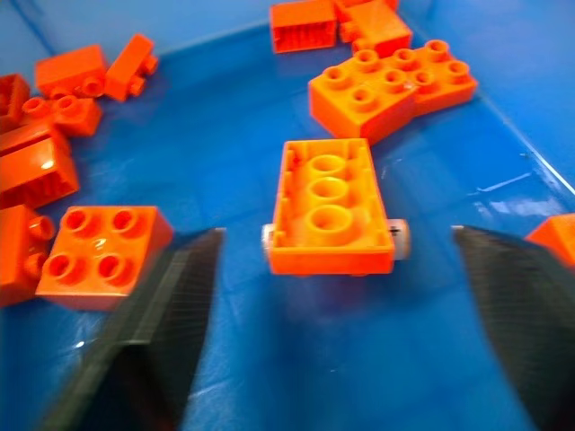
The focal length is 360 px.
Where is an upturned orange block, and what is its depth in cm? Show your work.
Location: (331, 205)
Endpoints: (276, 206), (384, 206)
Apparent size = 384 - 276 = 108 px
True size ~ 3.2 cm
Distance from the camera = focal length * true size / apparent size = 360 * 3.2 / 108 = 10.7 cm
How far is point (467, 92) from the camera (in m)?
0.156
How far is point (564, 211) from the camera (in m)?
0.129
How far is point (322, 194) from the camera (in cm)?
11.6
